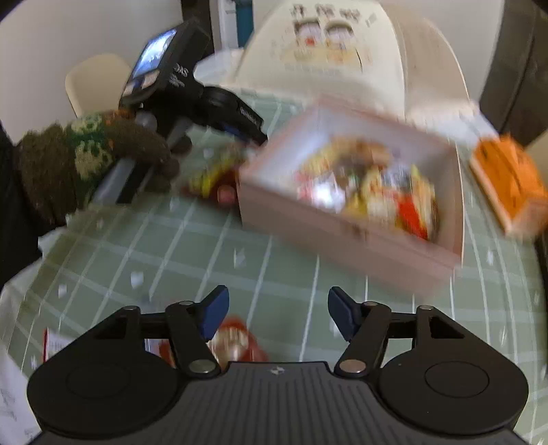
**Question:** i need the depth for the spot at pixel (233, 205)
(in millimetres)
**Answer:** That's 276 millimetres.

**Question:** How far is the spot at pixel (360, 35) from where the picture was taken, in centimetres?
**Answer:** Depth: 35.0 centimetres.

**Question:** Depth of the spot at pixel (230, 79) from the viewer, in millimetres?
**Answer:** About 466 millimetres from the camera.

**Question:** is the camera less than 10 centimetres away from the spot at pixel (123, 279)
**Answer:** No

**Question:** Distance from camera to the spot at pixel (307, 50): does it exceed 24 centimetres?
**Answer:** Yes

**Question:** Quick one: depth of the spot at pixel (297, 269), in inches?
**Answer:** Its depth is about 9.0 inches.

